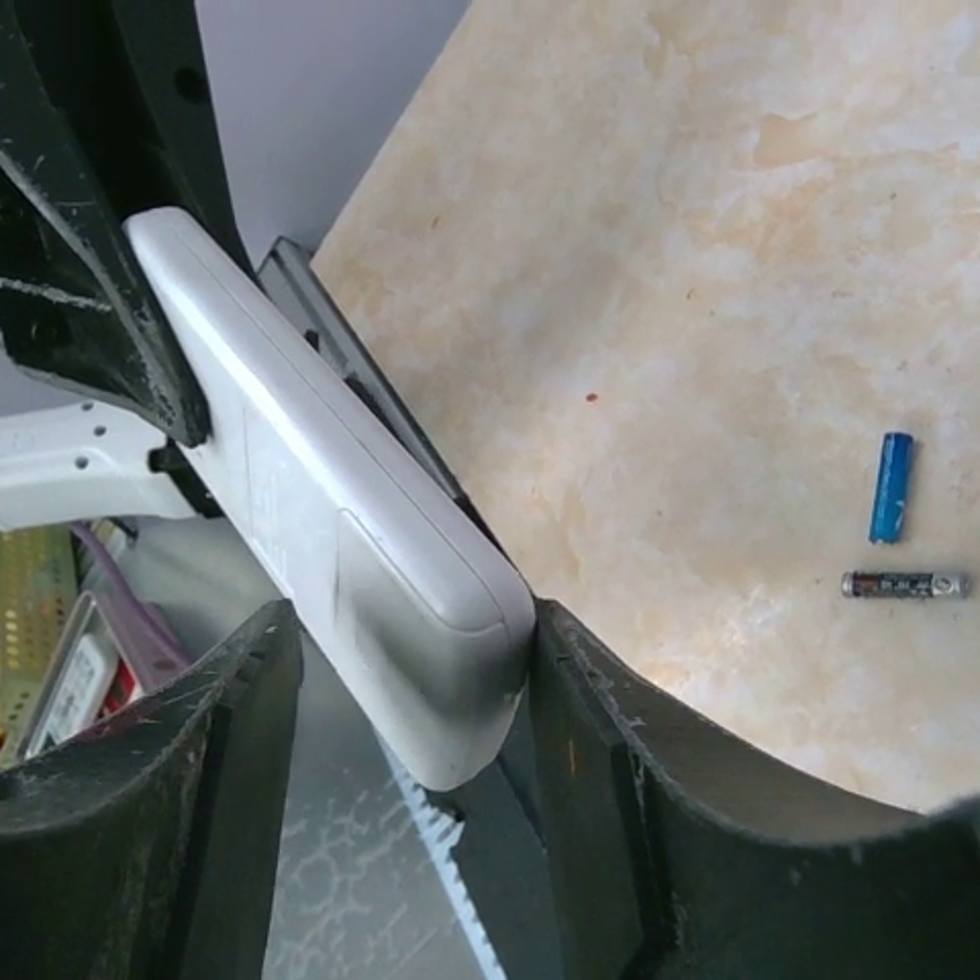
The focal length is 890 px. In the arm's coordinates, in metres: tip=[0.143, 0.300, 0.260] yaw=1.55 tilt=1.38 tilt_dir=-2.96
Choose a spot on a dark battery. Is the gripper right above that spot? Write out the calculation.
Dark battery: at (860, 582)
Going straight down, the gripper lands at: (413, 617)
Offset right in the picture ~ -0.008 m (measured parallel to the ground, though from here the point appears right of the landing spot)
Offset up in the picture ~ 0.065 m
Picture right, in the arm's axes = (cos(yaw), sin(yaw)) = (cos(1.55), sin(1.55)) = (0.021, 1.000)
Picture up, in the arm's axes = (-sin(yaw), cos(yaw)) = (-1.000, 0.021)
Move = offset right * picture right + offset up * picture up = -0.008 * (0.021, 1.000) + 0.065 * (-1.000, 0.021) = (-0.065, -0.007) m
New position = tip + move = (0.143, 0.300) + (-0.065, -0.007) = (0.078, 0.293) m
Length of the move = sqrt((-0.065)**2 + (-0.007)**2) = 0.065 m
Lined up (within 0.02 m)? 0.065 >= 0.02, so no
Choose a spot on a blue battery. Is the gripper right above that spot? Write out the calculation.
Blue battery: at (897, 444)
Going straight down, the gripper lands at: (413, 617)
Offset right in the picture ~ 0.016 m
Offset up in the picture ~ 0.113 m
Picture right, in the arm's axes = (cos(yaw), sin(yaw)) = (cos(1.55), sin(1.55)) = (0.021, 1.000)
Picture up, in the arm's axes = (-sin(yaw), cos(yaw)) = (-1.000, 0.021)
Move = offset right * picture right + offset up * picture up = 0.016 * (0.021, 1.000) + 0.113 * (-1.000, 0.021) = (-0.113, 0.018) m
New position = tip + move = (0.143, 0.300) + (-0.113, 0.018) = (0.030, 0.318) m
Length of the move = sqrt((-0.113)**2 + 0.018**2) = 0.114 m
Lined up (within 0.02 m)? 0.114 >= 0.02, so no
